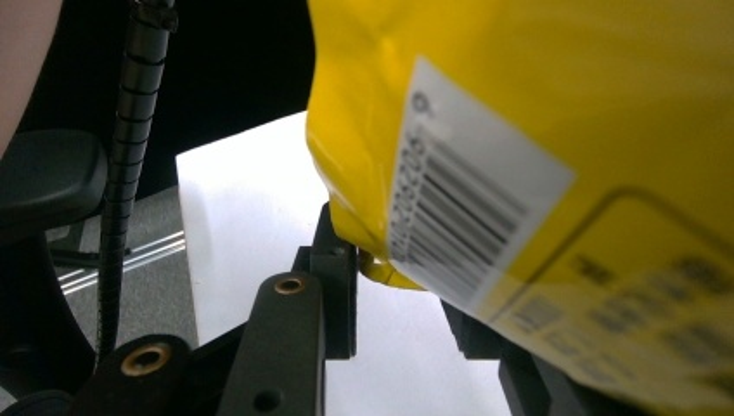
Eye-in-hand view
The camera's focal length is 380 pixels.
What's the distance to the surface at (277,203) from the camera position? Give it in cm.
28.8
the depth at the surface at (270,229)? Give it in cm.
27.2
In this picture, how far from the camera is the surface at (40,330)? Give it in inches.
10.5
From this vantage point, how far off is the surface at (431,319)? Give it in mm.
211
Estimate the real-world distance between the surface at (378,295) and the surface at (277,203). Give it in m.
0.112
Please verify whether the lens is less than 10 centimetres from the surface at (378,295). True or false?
false
